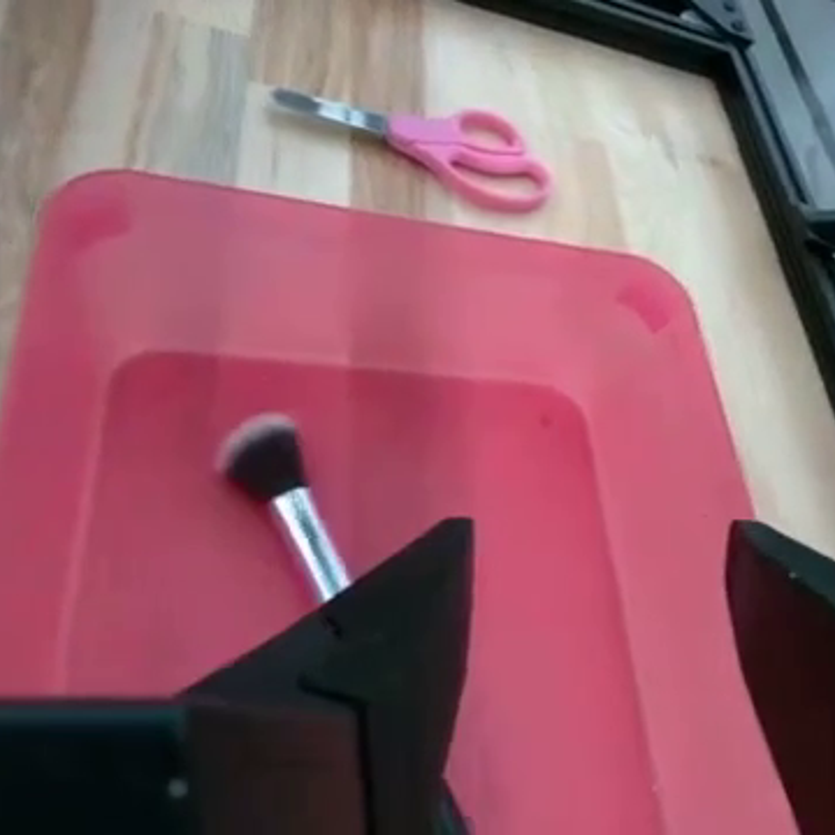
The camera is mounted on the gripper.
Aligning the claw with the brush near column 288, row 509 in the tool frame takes 84mm to the left and 48mm down.
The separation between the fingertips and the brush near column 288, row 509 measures 143mm.
